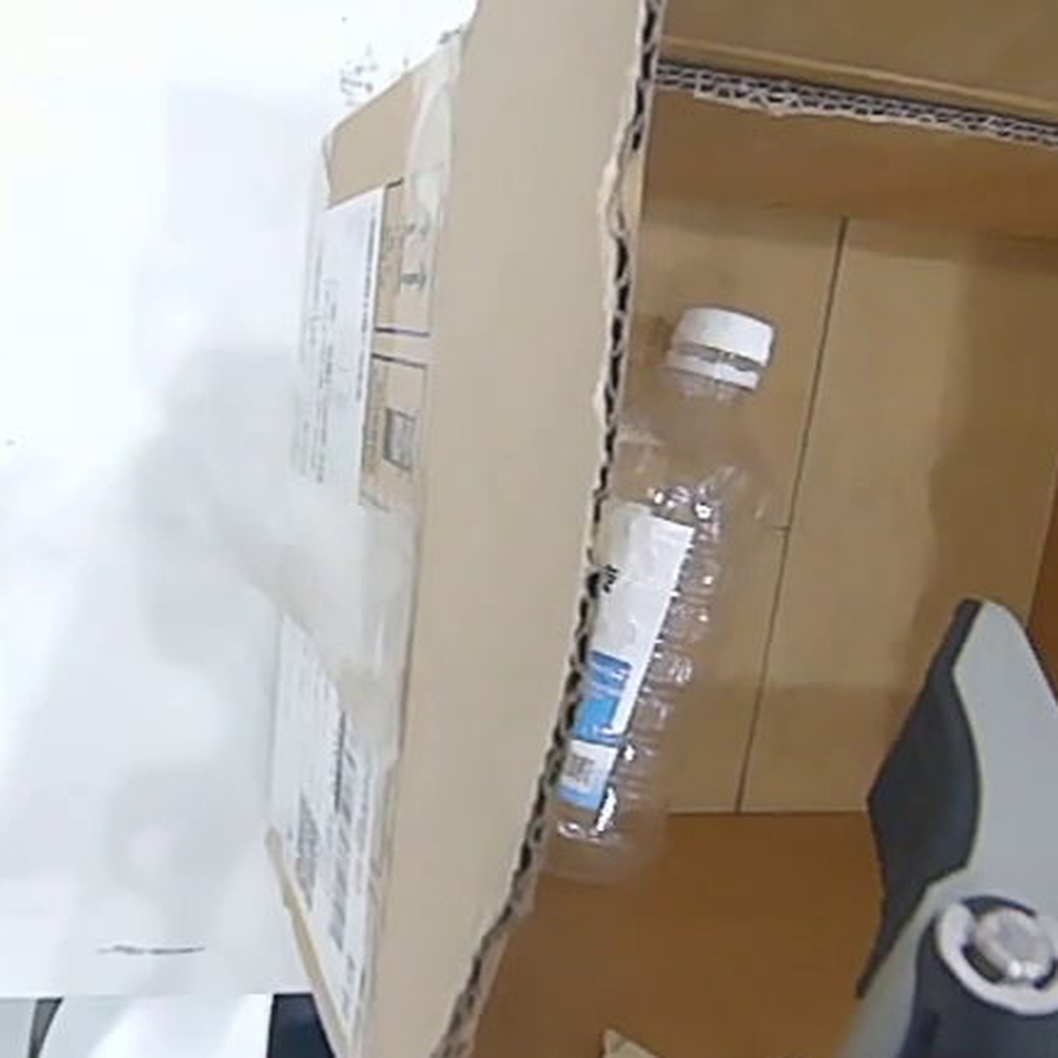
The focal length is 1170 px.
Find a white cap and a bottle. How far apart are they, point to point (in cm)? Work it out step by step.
White cap: pixel (722, 343), depth ~ 35.3 cm
Bottle: pixel (687, 487), depth ~ 35.2 cm
Offset across the image ~ 4.5 cm
Depth offset = 35.3 - 35.2 = 0.1 cm
Distance = sqrt(offset across the image**2 + depth offset**2) = sqrt(4.5**2 + 0.1**2) = 4.5 cm
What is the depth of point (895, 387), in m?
0.421
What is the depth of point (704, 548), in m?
0.352
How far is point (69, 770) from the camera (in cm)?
39.0
